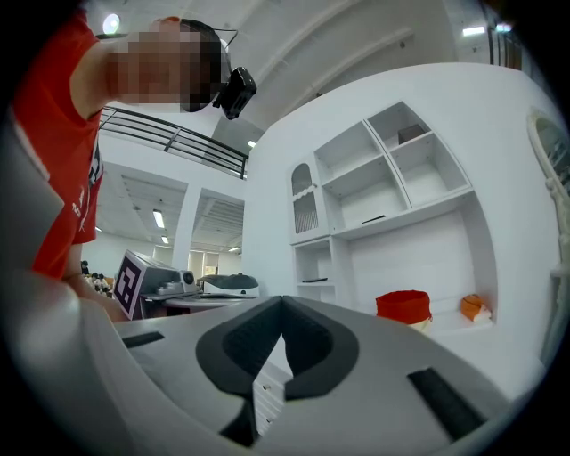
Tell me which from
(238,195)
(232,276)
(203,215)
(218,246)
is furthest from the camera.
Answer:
(218,246)

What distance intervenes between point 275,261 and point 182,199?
7.763 ft

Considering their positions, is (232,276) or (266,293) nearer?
(232,276)

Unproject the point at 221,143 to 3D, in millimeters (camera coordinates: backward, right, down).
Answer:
(-2389, -1354, -1746)

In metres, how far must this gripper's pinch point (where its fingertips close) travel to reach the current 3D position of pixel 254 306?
0.03

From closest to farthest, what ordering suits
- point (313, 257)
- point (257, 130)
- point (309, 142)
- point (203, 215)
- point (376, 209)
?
point (376, 209) → point (313, 257) → point (309, 142) → point (203, 215) → point (257, 130)

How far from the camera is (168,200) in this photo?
2262 mm

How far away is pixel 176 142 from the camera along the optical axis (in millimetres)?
1807

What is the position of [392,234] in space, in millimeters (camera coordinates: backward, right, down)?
(-628, 585, 41)

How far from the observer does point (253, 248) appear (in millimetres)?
1737

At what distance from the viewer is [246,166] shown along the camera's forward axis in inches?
106.41

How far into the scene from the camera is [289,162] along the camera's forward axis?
4.966 ft

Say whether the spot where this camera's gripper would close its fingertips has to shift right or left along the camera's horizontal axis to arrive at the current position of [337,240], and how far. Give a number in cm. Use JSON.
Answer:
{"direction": "right", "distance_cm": 28.3}

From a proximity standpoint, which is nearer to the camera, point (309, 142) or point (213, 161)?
point (309, 142)

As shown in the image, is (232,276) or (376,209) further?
(232,276)

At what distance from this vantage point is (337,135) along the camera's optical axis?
2.400 ft

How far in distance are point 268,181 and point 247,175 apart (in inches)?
38.82

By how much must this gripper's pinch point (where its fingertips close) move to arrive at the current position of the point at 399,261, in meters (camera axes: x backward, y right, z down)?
(-0.468, 0.605, 0.128)

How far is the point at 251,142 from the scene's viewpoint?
3.21 metres

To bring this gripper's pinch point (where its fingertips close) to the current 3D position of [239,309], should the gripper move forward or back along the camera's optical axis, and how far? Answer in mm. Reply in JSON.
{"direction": "back", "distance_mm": 25}

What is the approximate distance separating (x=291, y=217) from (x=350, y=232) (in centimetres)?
39.8

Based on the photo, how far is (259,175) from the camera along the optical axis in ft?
6.74

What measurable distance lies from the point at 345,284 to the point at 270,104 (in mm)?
4084

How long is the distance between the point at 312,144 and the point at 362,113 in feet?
1.89

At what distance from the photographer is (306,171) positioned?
0.87m

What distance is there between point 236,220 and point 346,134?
118.37 inches

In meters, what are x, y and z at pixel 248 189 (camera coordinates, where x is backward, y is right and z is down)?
(-2.299, -0.679, -0.678)
